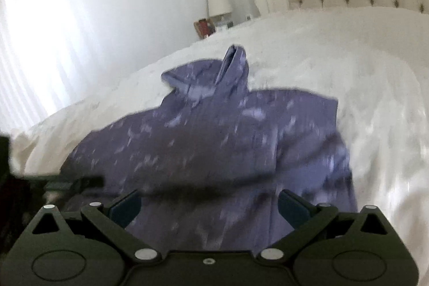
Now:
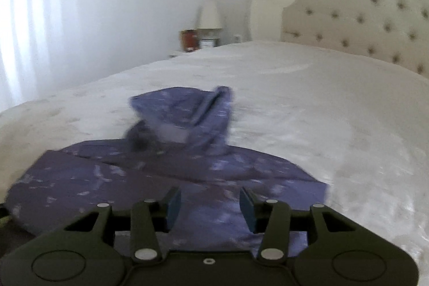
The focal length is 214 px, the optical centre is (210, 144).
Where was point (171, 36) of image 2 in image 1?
[186, 30]
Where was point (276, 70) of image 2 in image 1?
[286, 33]
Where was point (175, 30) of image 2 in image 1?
[189, 23]
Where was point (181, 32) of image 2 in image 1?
[195, 23]
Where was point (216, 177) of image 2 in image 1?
[241, 112]
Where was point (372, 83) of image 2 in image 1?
[375, 27]
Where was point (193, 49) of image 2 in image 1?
[209, 35]
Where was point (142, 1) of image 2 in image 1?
[151, 1]
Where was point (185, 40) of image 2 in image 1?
[200, 29]
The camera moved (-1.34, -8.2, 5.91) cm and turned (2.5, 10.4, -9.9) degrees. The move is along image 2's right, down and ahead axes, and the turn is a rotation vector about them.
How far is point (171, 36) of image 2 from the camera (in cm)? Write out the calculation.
Same point in image 1: (186, 30)
Lens distortion: too large to triangulate
Depth by eye: about 145.6 cm
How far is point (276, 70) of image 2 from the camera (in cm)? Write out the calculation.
Same point in image 1: (286, 33)
Lens distortion: too large to triangulate
Depth by eye: about 70.7 cm
